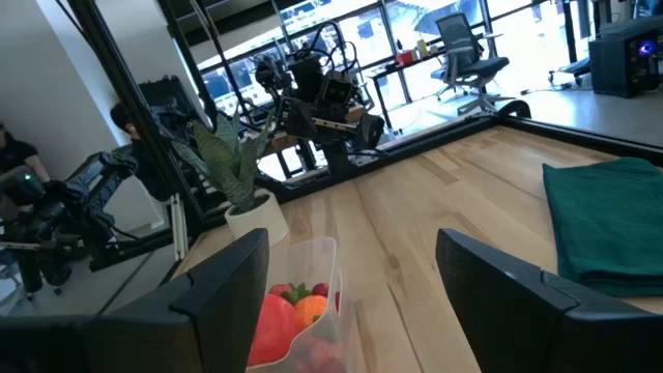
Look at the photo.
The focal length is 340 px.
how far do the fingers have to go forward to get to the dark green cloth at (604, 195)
0.256 meters

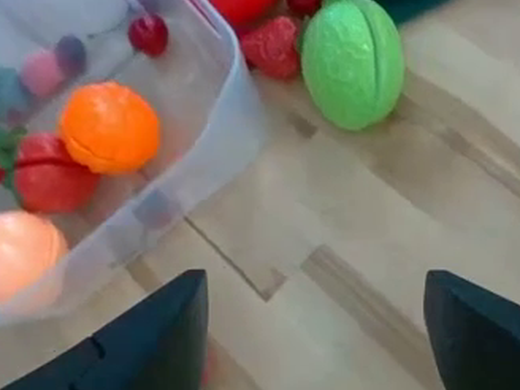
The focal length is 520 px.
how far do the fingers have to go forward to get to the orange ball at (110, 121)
0.164 meters

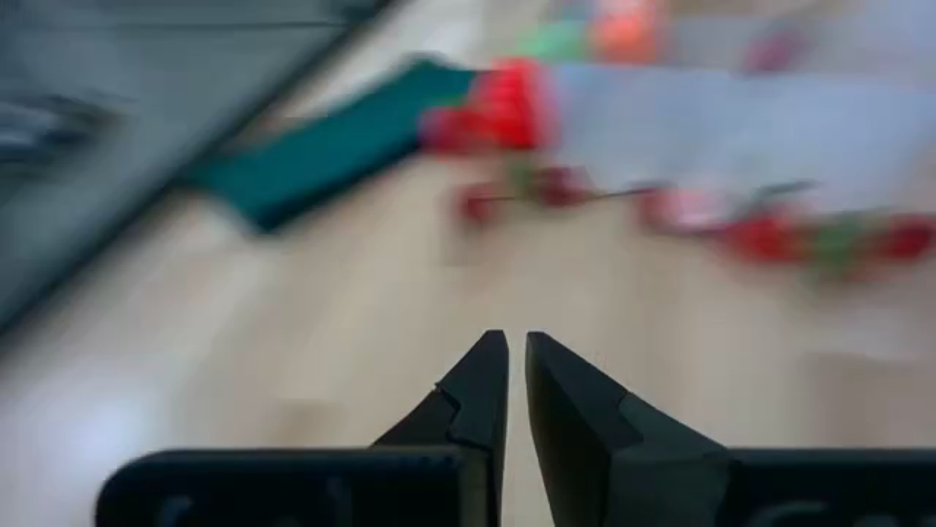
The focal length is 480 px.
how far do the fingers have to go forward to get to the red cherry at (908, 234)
0.098 meters

